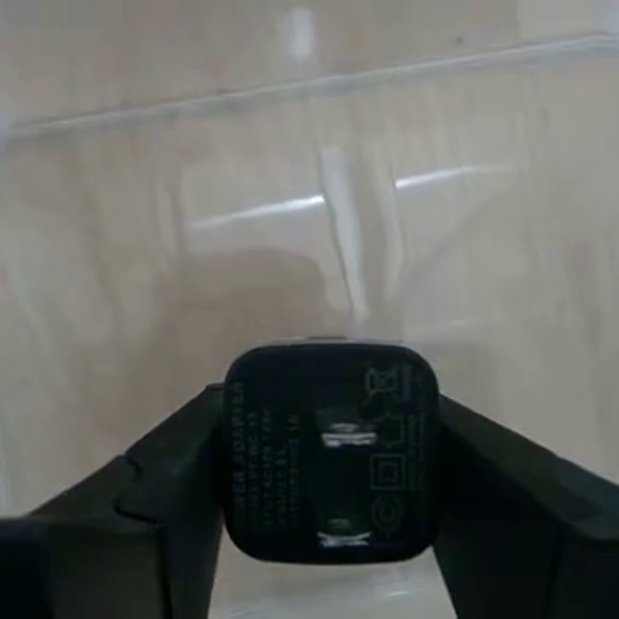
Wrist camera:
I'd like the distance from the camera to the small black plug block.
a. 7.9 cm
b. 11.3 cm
a
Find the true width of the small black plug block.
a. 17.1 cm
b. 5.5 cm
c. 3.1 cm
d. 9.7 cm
c
